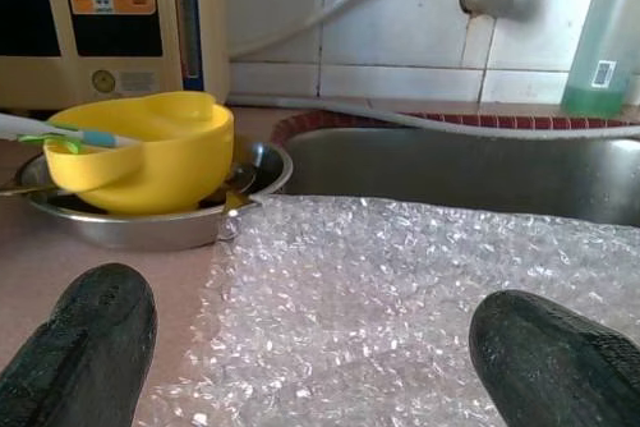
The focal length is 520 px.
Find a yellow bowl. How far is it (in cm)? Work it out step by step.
Position in the image: (161, 175)
Endpoints: (49, 167), (233, 144)
Size in pixels = √((233 − 49)² + (167 − 144)²) = 185 px
Physical size ≈ 10.1 cm
Distance from the camera = focal length × physical size ÷ size in pixels = 520 × 10.1 ÷ 185 = 28.4 cm
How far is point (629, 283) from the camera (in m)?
0.205
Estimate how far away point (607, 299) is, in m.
0.198
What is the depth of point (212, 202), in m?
0.308
